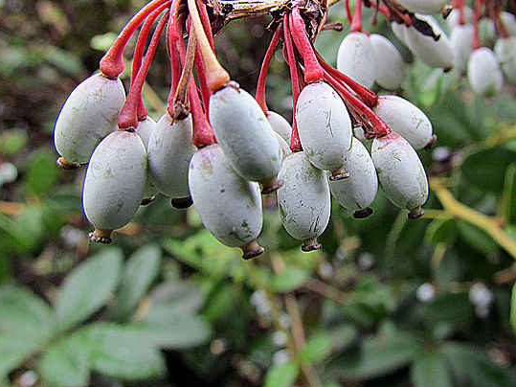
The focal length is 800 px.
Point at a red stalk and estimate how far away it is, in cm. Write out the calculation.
Location: (294, 81)
Endpoints: (287, 13), (297, 150)
Apparent size = √((297 - 287)² + (150 - 13)²) = 137 px
Actual size ≈ 1.3 cm
Depth = focal length · actual size / apparent size = 800 · 1.3 / 137 = 7.6 cm
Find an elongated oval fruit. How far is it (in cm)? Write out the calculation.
Location: (226, 200)
Endpoints: (198, 149), (256, 256)
Apparent size = √((256 - 198)² + (256 - 149)²) = 122 px
Actual size ≈ 1.0 cm
Depth = focal length · actual size / apparent size = 800 · 1.0 / 122 = 6.6 cm
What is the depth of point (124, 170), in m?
0.071
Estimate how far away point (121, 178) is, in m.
0.071
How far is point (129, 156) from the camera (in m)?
0.072
